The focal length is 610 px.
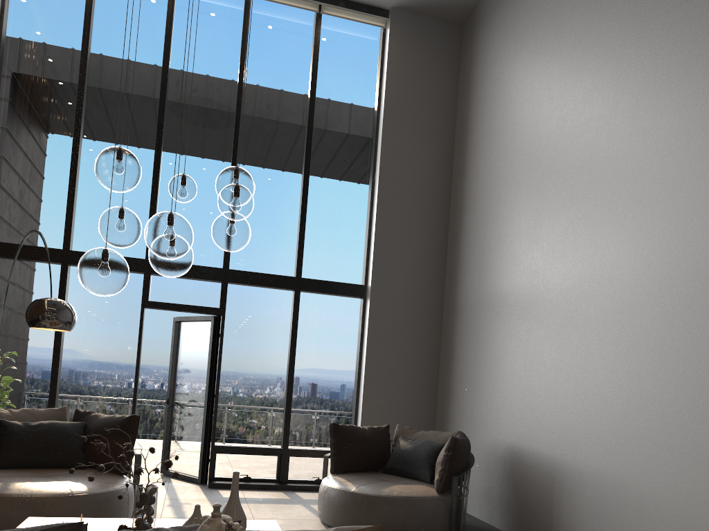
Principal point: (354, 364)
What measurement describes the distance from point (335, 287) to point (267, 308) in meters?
0.86

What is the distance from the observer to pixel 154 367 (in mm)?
23513

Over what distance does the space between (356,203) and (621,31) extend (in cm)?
361

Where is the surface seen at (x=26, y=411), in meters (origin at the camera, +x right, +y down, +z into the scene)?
(-2.79, 0.41, 5.16)

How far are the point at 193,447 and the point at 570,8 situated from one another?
5923mm

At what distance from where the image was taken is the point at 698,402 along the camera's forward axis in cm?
364

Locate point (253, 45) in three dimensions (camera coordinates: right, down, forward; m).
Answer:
(-1.22, -3.83, 7.27)

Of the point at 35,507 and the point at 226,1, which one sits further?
the point at 226,1

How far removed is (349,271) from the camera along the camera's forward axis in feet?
24.7

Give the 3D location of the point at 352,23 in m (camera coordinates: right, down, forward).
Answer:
(-0.03, -4.28, 7.60)

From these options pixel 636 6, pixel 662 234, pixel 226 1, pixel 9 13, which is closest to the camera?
pixel 662 234

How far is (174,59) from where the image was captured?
23.1ft

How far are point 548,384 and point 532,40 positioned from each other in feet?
11.3

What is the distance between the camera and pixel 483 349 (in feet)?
21.0

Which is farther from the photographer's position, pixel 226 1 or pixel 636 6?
pixel 226 1

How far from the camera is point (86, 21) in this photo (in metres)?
6.70

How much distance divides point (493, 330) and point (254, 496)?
3.08 metres

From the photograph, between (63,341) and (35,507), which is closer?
(35,507)

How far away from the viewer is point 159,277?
695 cm

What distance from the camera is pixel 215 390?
705cm

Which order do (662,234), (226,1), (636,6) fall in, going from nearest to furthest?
1. (662,234)
2. (636,6)
3. (226,1)

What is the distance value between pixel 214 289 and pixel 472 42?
4314 millimetres

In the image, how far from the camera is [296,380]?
7.33 meters
